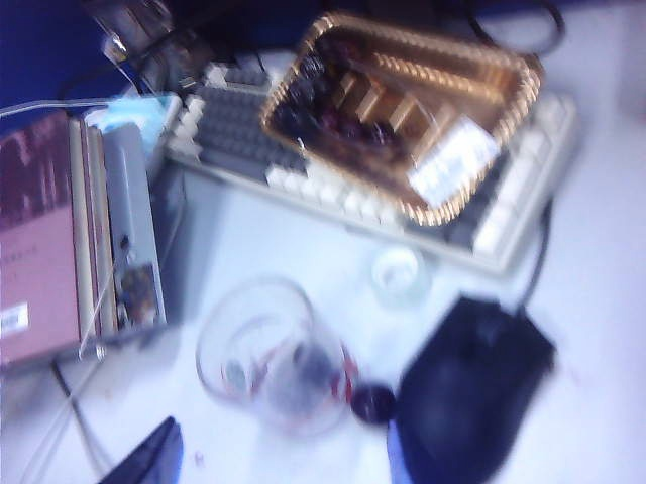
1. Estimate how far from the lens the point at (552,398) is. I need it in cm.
I'd estimate 27 cm.
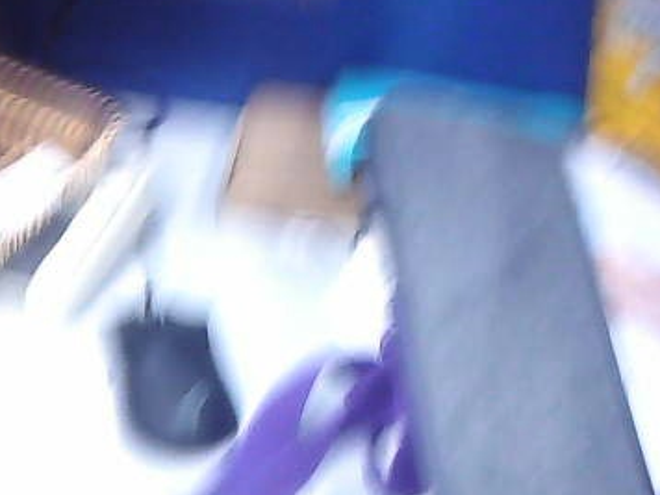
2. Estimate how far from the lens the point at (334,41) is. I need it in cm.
I'd estimate 75 cm.
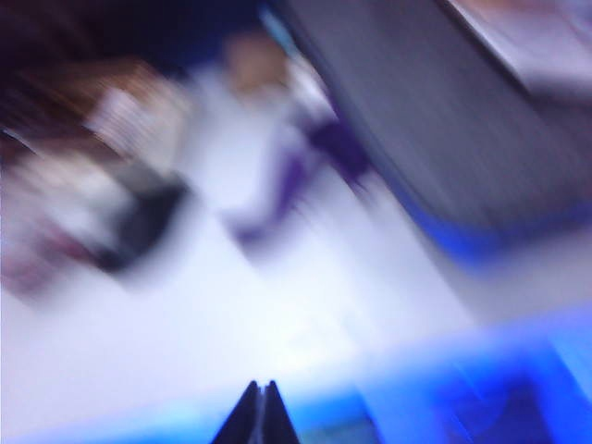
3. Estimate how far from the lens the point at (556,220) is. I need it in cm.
I'd estimate 23 cm.
